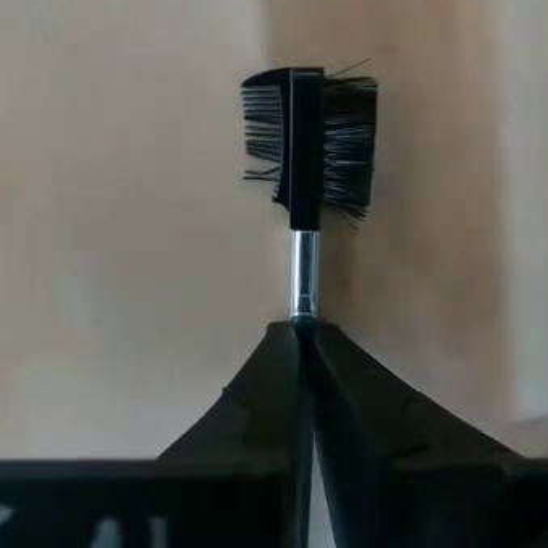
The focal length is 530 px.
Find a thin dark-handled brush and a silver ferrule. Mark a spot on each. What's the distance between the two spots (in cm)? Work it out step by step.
Thin dark-handled brush: pixel (311, 110), depth ≈ 9.0 cm
Silver ferrule: pixel (303, 238), depth ≈ 9.7 cm
Difference across the image ≈ 2.2 cm
Depth difference = 9.7 - 9.0 = 0.7 cm
Distance = √(difference across the image² + depth difference²) = √(2.2² + 0.7²) = 2.3 cm
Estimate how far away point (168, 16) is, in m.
0.09
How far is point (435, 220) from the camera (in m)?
0.10
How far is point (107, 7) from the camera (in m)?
0.09
